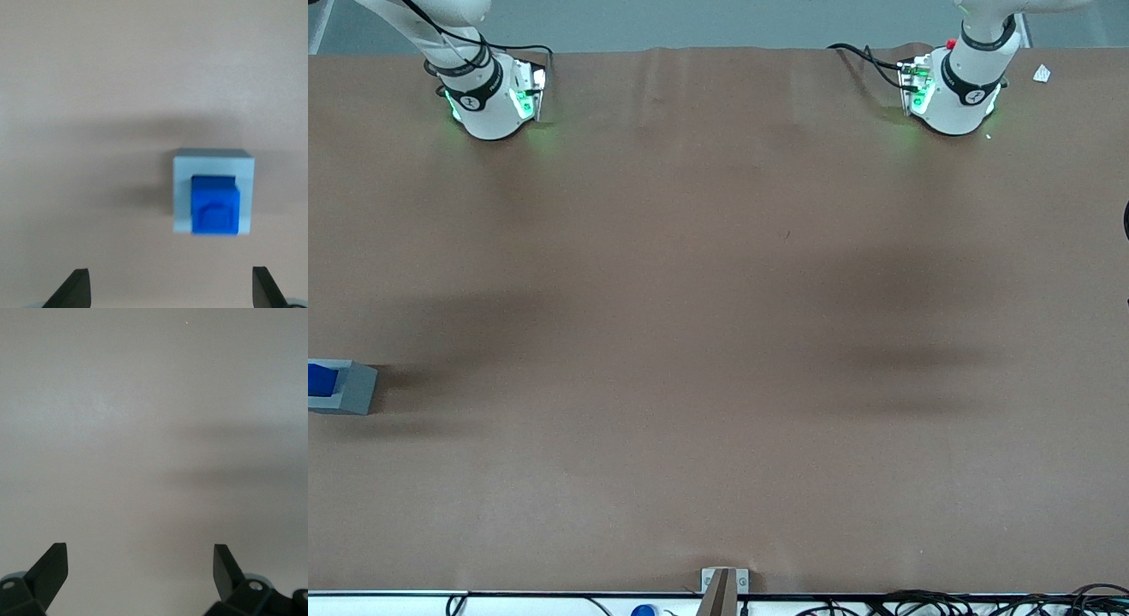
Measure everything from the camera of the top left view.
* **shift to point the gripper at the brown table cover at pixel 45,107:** Left 19.5 cm / up 11.3 cm
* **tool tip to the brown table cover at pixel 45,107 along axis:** 24.0 cm
